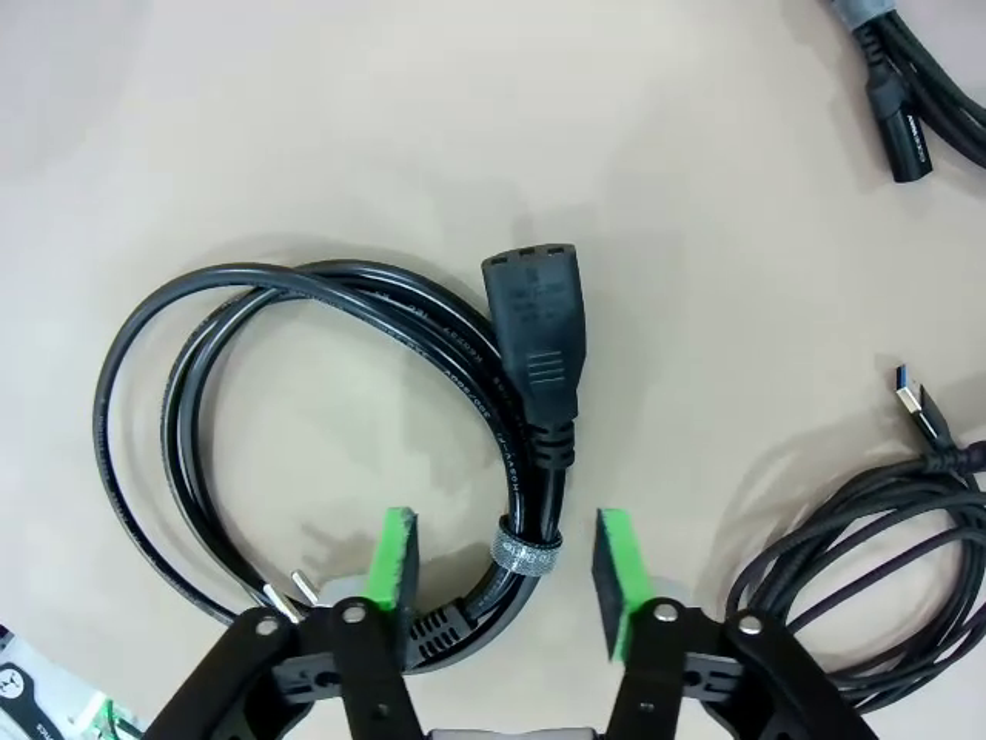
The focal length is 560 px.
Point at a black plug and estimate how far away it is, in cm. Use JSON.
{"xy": [532, 281], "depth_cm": 13.0}
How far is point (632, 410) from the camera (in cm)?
16.5
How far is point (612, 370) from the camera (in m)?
0.162
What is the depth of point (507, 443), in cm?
15.8
